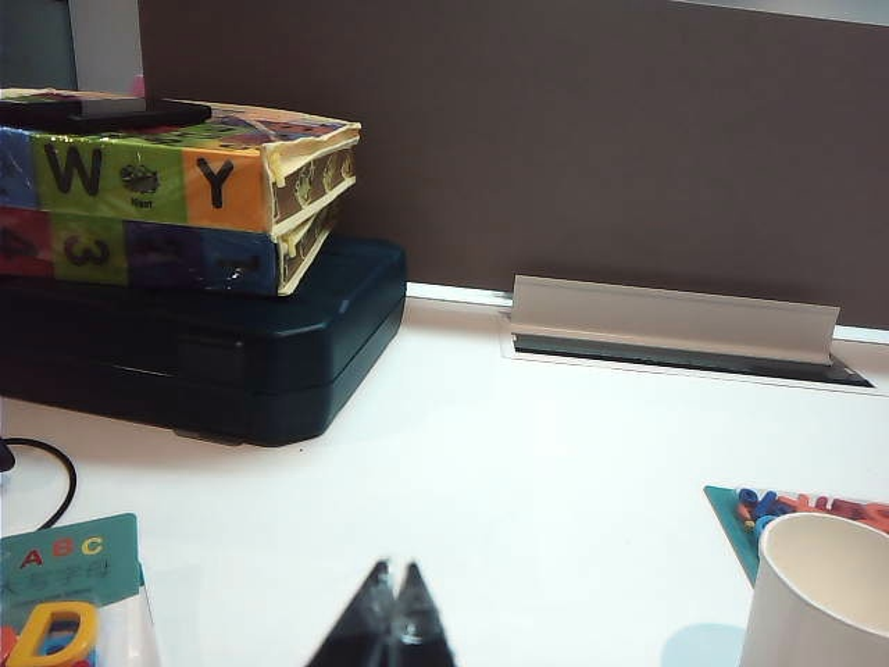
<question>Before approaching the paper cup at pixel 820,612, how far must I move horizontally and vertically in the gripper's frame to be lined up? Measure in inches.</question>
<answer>To center the paper cup at pixel 820,612 on the tool axis, the gripper moves 5.7 in right and 4.9 in down.</answer>
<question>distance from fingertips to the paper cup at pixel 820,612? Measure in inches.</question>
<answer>The fingertips are 8.4 in from the paper cup at pixel 820,612.</answer>
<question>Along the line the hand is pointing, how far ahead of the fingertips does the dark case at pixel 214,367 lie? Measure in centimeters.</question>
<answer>I'd say 29.4 cm.</answer>
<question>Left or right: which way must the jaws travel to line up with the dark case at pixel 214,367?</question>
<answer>It's left for the dark case at pixel 214,367.</answer>
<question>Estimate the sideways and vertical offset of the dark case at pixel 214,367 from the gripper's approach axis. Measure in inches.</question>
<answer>Aligning the claw with the dark case at pixel 214,367 in the gripper's frame takes 6.1 in left and 5.7 in down.</answer>
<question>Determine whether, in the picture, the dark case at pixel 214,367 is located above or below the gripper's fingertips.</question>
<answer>In the picture, the dark case at pixel 214,367 is above the gripper's fingertips.</answer>
